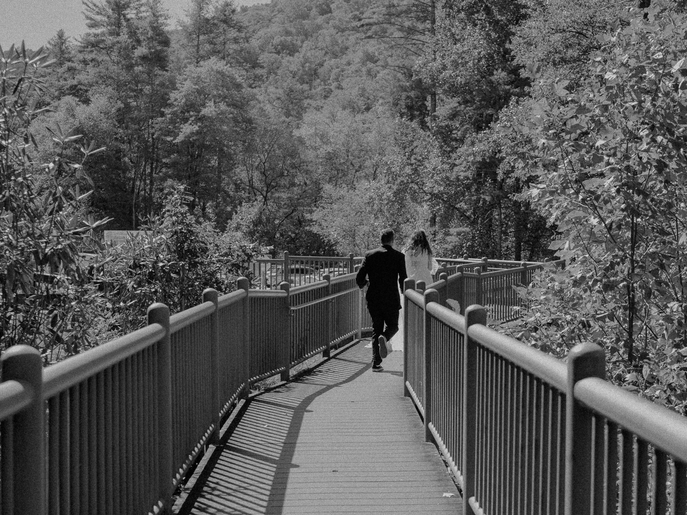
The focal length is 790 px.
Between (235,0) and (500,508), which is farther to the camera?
(235,0)

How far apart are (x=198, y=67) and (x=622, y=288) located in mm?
54462

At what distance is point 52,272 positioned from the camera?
558 centimetres

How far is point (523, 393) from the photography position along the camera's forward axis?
10.9 feet

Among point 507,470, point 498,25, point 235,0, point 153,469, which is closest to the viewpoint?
point 507,470

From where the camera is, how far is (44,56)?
5.73 meters

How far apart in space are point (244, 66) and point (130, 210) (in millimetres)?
15058

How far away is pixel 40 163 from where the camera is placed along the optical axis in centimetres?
599

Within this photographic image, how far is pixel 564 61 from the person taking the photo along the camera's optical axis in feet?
77.7

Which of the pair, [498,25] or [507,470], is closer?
[507,470]

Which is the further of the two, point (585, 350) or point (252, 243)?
point (252, 243)

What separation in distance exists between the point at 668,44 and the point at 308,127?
51.7 metres

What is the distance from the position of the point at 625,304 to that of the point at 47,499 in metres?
4.38

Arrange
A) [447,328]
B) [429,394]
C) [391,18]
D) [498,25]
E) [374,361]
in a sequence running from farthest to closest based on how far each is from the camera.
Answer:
[391,18]
[498,25]
[374,361]
[429,394]
[447,328]

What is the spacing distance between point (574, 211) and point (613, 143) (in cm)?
55

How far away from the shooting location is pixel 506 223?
34043mm

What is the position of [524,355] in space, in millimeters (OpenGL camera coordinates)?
(722, -390, -3153)

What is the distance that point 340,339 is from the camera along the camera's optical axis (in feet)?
42.1

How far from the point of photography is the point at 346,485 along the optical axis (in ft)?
18.0

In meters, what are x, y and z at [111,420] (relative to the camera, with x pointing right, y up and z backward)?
(-1.04, -0.73, -3.51)

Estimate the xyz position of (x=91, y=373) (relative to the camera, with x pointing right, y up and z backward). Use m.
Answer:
(-1.00, -0.46, -3.13)

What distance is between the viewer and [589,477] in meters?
2.52

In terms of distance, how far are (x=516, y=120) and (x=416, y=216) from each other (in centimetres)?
2982
